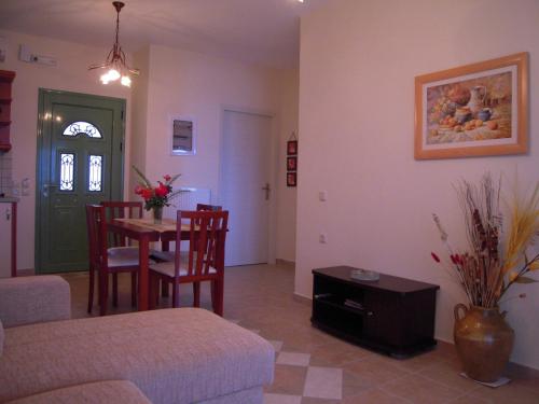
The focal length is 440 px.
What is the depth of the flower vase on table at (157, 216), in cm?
370.1
